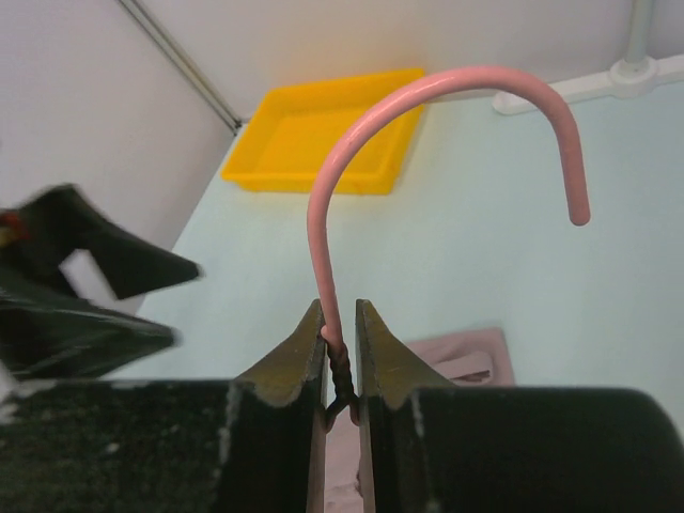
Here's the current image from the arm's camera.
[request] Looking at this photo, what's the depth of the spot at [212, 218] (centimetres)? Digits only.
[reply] 87.3
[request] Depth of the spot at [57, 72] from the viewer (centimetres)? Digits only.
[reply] 73.4
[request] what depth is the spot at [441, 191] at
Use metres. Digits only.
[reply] 0.646
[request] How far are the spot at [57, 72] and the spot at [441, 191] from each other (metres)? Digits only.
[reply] 0.706
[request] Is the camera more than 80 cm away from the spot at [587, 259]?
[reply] No.
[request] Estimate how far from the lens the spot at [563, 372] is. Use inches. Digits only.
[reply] 17.8
